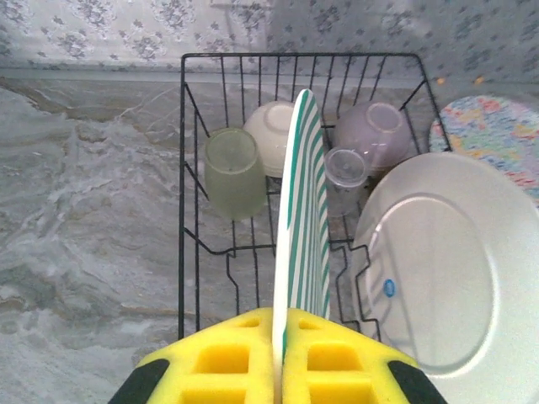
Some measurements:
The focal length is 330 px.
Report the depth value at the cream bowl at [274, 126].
43.4 cm

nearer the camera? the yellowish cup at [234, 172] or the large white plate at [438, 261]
the large white plate

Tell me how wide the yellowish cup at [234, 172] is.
6.7 cm

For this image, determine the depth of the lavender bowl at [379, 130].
44.1 cm

